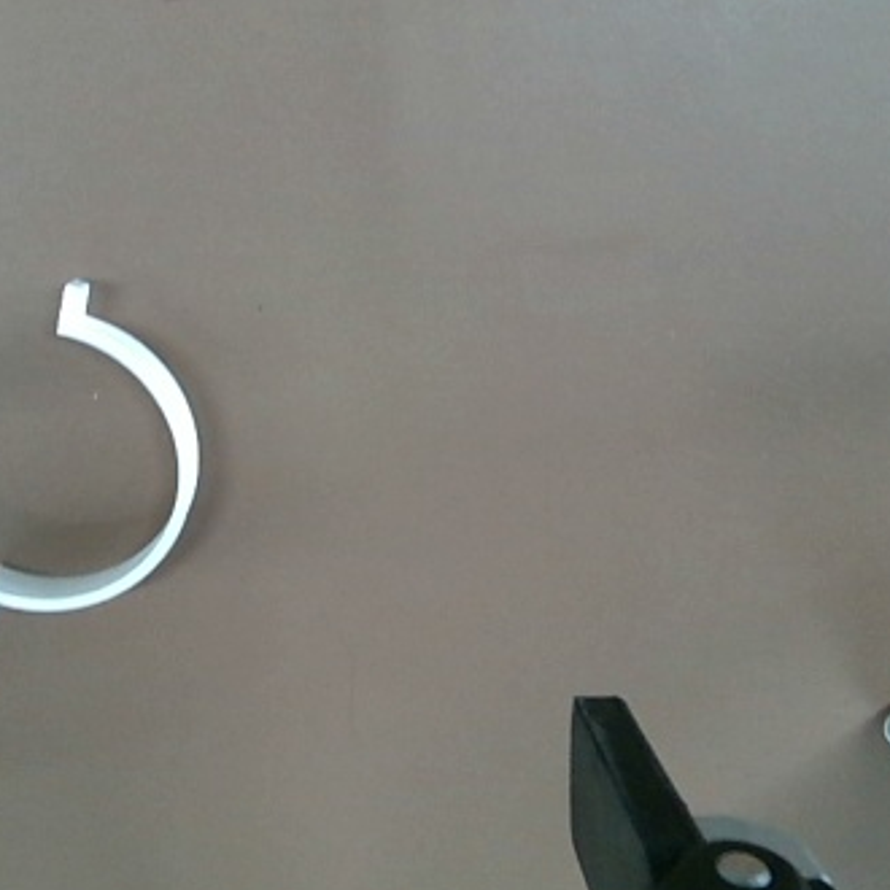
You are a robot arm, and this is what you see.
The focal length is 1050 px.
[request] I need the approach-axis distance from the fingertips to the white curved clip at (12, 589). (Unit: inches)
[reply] It's 15.2 in.
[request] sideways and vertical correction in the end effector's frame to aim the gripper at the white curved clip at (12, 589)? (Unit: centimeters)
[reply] It's 16.4 cm left and 11.0 cm down in the gripper's frame.
